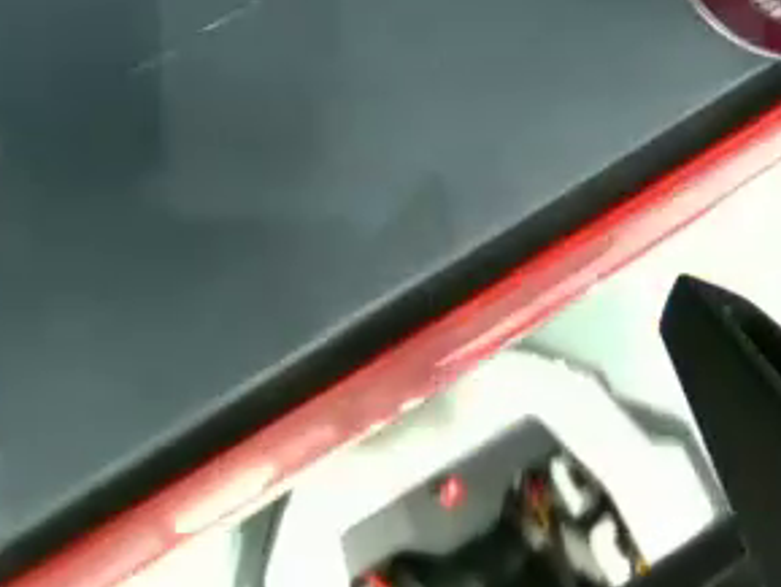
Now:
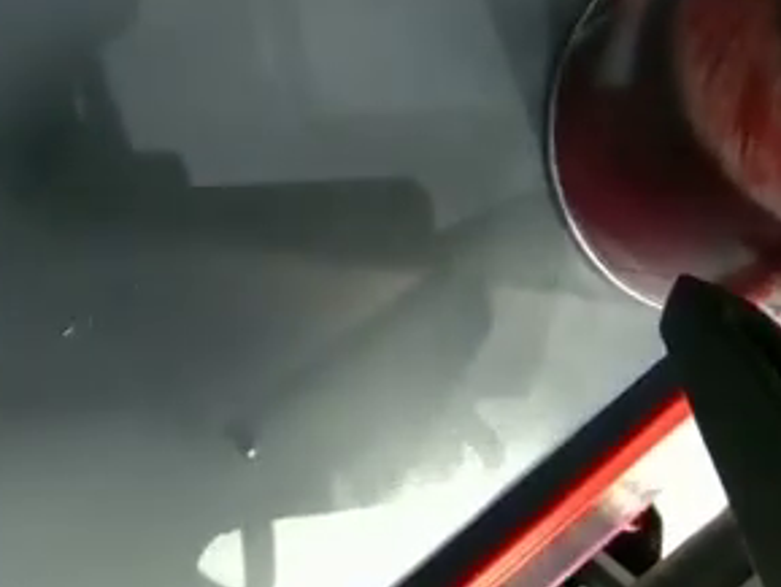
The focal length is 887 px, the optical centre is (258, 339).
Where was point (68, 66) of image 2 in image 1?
out of view
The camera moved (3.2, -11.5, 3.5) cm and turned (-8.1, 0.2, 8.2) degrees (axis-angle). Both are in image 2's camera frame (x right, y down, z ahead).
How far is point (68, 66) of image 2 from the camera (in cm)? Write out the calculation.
In image 1: out of view, so can't triangulate
Estimated depth ≈ 15.0 cm
